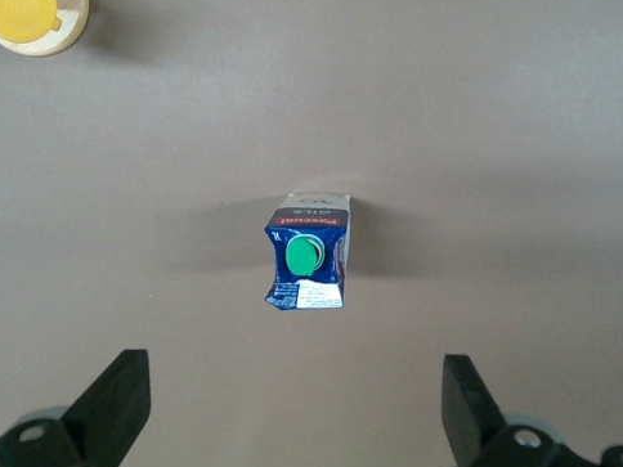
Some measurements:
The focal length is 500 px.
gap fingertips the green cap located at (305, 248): 0.25 m
